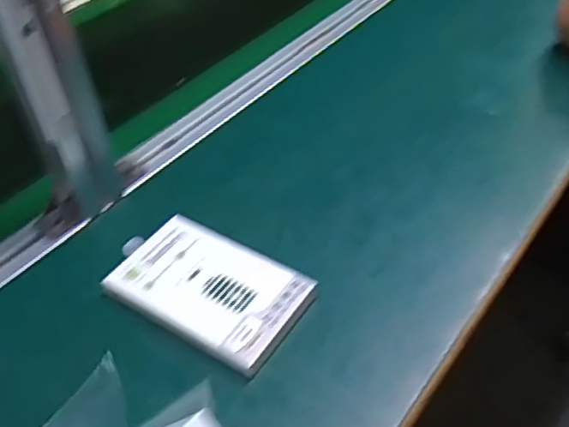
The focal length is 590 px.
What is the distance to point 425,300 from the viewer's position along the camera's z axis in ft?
1.377

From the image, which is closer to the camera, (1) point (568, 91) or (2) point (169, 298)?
(2) point (169, 298)

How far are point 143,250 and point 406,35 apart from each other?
413 millimetres

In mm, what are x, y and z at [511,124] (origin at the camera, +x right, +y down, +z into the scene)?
(213, -83, 555)

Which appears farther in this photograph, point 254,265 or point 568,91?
point 568,91

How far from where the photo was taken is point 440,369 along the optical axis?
0.376 meters

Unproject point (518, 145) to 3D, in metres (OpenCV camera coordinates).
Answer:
(0.213, -0.062, 0.538)

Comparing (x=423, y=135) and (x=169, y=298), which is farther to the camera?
(x=423, y=135)

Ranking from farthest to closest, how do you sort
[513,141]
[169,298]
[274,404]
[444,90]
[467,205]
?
[444,90] > [513,141] > [467,205] > [169,298] > [274,404]

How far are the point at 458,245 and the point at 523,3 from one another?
41.9 cm

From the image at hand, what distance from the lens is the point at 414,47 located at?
2.181ft

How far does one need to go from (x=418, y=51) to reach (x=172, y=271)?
1.295ft

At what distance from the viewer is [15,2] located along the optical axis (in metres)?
0.367

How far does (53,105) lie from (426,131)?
33.1 cm

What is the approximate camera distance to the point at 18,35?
38.0 cm

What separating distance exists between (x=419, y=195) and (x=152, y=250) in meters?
0.228

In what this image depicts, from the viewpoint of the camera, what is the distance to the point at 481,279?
0.430m

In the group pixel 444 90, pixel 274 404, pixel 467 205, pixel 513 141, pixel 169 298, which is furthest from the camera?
pixel 444 90

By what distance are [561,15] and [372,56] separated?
19.7cm

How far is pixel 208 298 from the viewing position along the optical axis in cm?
40.8

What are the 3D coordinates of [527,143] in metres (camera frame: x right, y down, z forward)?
(0.221, -0.064, 0.538)

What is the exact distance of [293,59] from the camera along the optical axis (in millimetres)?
659

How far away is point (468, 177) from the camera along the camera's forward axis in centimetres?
51.4
